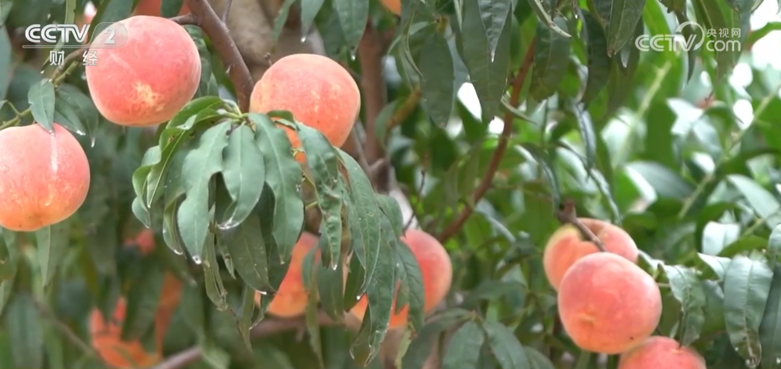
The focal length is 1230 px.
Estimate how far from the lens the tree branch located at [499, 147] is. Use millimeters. I'd say 1065 mm.
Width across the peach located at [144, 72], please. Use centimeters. My estimate is 7.8 cm.
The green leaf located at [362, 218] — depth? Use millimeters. Close to 789 mm.
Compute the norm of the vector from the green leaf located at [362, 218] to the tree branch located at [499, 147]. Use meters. Looks like 0.303 m.
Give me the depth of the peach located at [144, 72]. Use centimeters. Maybe 82.9 cm.
